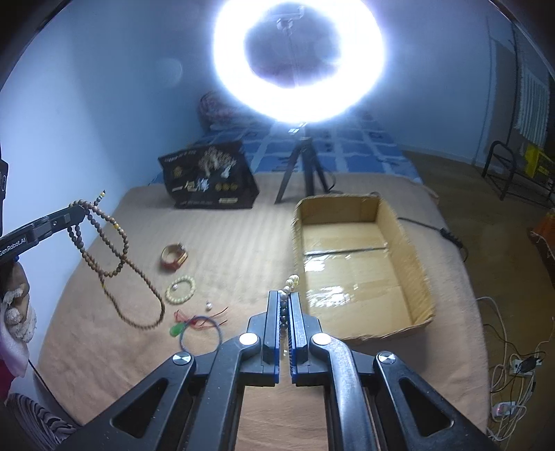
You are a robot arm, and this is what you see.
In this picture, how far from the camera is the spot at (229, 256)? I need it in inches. 15.8 inches
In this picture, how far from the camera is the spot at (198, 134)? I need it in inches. 41.8 inches
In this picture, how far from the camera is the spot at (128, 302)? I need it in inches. 13.4 inches
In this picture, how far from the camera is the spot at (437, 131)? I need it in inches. 48.9 inches
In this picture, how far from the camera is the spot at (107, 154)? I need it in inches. 20.2 inches
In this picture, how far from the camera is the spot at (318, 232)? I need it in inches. 16.0 inches
